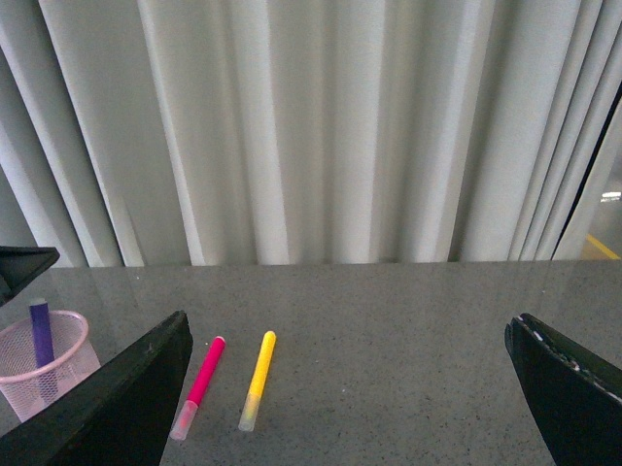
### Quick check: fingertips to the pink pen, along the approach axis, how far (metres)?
around 0.212 meters

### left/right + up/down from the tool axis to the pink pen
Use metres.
left: 0.131 meters and down: 0.282 meters

